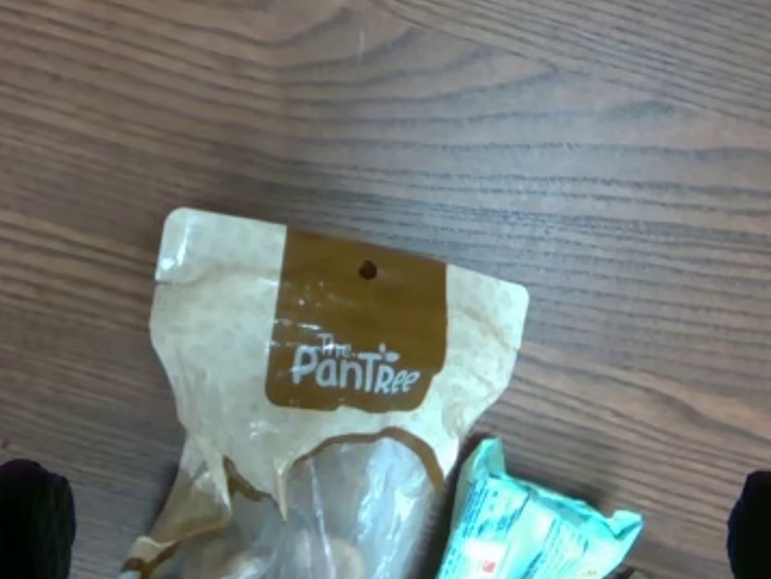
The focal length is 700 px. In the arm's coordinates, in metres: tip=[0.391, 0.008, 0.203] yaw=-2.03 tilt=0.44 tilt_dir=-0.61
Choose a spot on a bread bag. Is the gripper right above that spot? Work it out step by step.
Bread bag: at (339, 362)
Where the gripper would land: (359, 341)
Gap right in the picture ≈ -0.008 m
Gap up in the picture ≈ -0.007 m
Picture right, in the arm's axes = (cos(yaw), sin(yaw)) = (cos(-2.03), sin(-2.03)) = (-0.443, -0.896)
Picture up, in the arm's axes = (-sin(yaw), cos(yaw)) = (0.896, -0.443)
Move = gap right × picture right + gap up × picture up = -0.008 × (-0.443, -0.896) + (-0.007) × (0.896, -0.443) = (-0.003, 0.010) m
Goal = tip + move = (0.391, 0.008) + (-0.003, 0.010) = (0.388, 0.018) m
Distance to move = √((-0.003)² + 0.010²) = 0.010 m
Lined up (within 0.02 m)? 0.010 < 0.02, so yes
